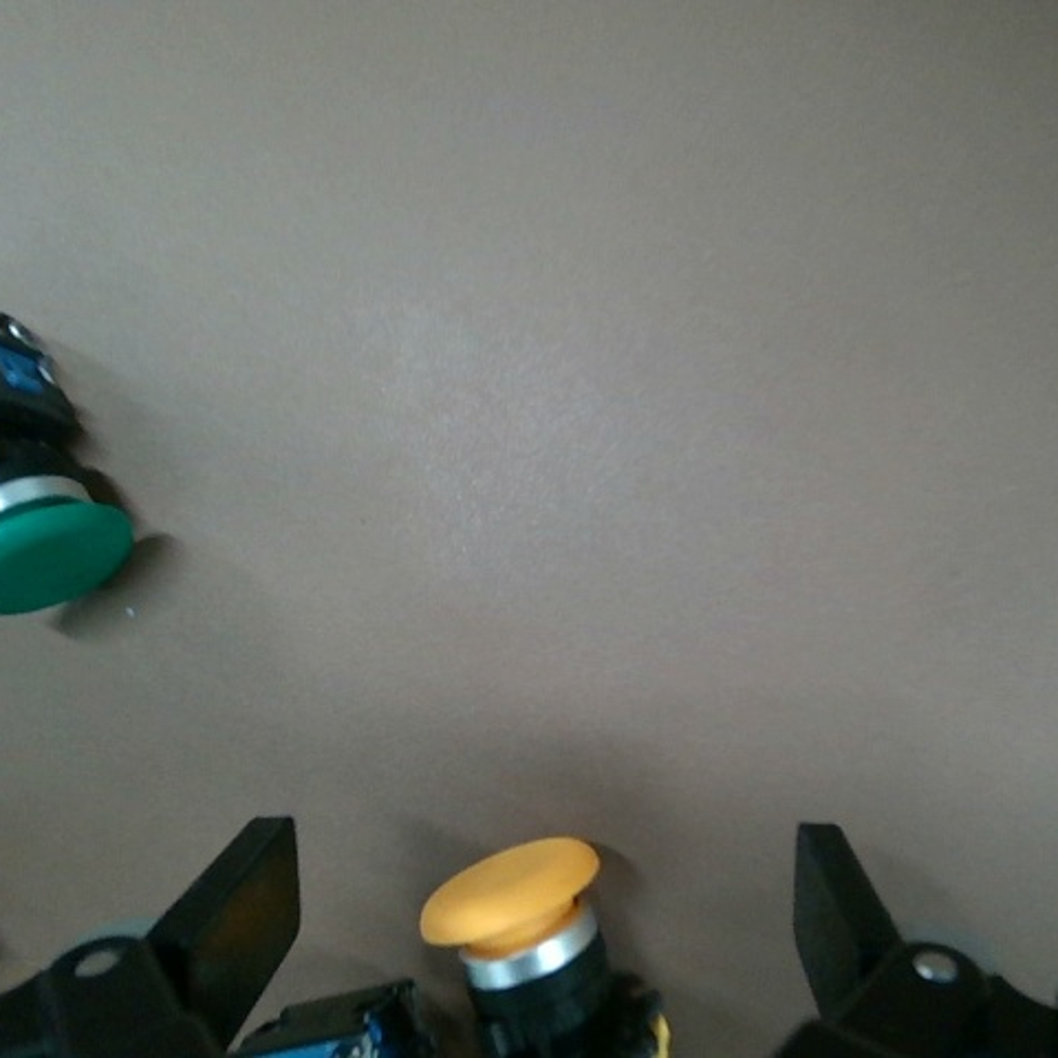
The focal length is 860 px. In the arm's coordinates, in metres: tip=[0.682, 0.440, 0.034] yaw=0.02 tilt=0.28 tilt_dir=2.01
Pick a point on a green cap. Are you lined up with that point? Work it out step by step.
Green cap: pixel (40, 556)
Where the gripper would land: (581, 809)
Offset right in the image ≈ -0.118 m
Offset up in the image ≈ 0.059 m
Image right, in the arm's axes = (cos(yaw), sin(yaw)) = (cos(0.02), sin(0.02)) = (1.000, 0.020)
Image up, in the arm's axes = (-sin(yaw), cos(yaw)) = (-0.020, 1.000)
Move = offset right · image right + offset up · image up = -0.118 · (1.000, 0.020) + 0.059 · (-0.020, 1.000) = (-0.119, 0.057) m
Target = tip + move = (0.682, 0.440) + (-0.119, 0.057) = (0.563, 0.497) m
Distance to move = √((-0.119)² + 0.057²) = 0.132 m
Lined up (within 0.02 m)? 0.132 ≥ 0.02, so no
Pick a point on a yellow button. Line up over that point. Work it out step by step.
Yellow button: pixel (514, 898)
Where the gripper would land: (581, 809)
Offset right in the image ≈ -0.009 m
Offset up in the image ≈ -0.012 m
Image right, in the arm's axes = (cos(yaw), sin(yaw)) = (cos(0.02), sin(0.02)) = (1.000, 0.020)
Image up, in the arm's axes = (-sin(yaw), cos(yaw)) = (-0.020, 1.000)
Move = offset right · image right + offset up · image up = -0.009 · (1.000, 0.020) + (-0.012) · (-0.020, 1.000) = (-0.009, -0.012) m
Target = tip + move = (0.682, 0.440) + (-0.009, -0.012) = (0.673, 0.428) m
Distance to move = √((-0.009)² + (-0.012)²) = 0.015 m
Lined up before the move (within 0.02 m)? 0.015 < 0.02, so yes
